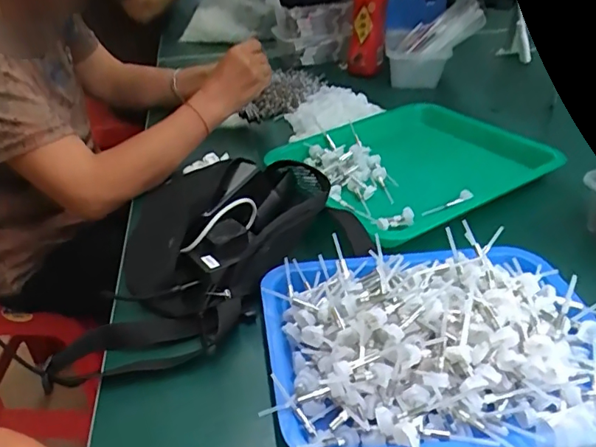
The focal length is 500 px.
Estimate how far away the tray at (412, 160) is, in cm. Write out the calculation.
Opposite edges: (264, 159), (565, 162)
Real span ≈ 41.3 cm
Span in pixels = sqrt((565 - 264)^2 + (162 - 159)^2) = 301 px
Distance from the camera = focal length * real span / span in pixels = 500 * 41.3 / 301 = 68.6 cm
